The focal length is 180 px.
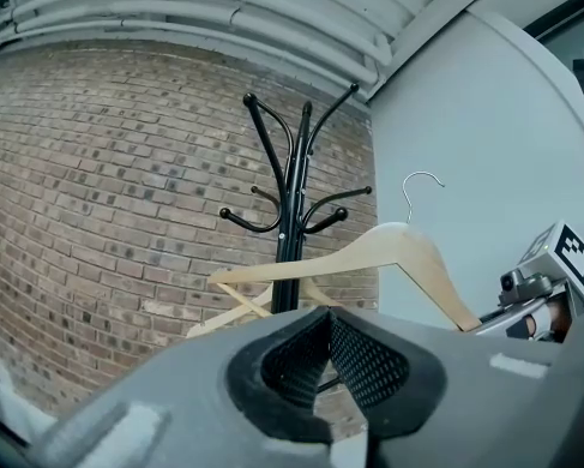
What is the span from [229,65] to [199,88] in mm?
288

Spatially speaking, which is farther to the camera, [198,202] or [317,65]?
[317,65]

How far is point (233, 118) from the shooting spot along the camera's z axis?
79.8 centimetres

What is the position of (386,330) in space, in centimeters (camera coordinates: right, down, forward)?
(4.2, 4.6, 7.2)

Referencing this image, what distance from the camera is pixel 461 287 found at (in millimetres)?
481

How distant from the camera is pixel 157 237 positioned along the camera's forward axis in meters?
0.62

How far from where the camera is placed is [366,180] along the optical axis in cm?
100.0

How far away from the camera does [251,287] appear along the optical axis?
0.70 metres

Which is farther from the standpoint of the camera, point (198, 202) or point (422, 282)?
point (198, 202)

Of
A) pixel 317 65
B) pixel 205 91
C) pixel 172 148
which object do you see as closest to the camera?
pixel 172 148

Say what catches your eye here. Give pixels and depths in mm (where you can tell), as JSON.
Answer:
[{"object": "held hanger", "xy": [395, 253]}, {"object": "rack", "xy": [293, 205], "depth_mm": 350}]

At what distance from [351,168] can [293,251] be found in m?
0.84

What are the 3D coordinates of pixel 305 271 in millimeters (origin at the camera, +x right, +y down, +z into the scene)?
(13, 39, 184)

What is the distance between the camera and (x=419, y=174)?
2.388 ft

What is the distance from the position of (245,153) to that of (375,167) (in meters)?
0.81

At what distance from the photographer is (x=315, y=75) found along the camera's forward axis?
3.183ft

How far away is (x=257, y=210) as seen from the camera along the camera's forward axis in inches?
30.02

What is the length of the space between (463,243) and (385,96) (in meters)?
1.20
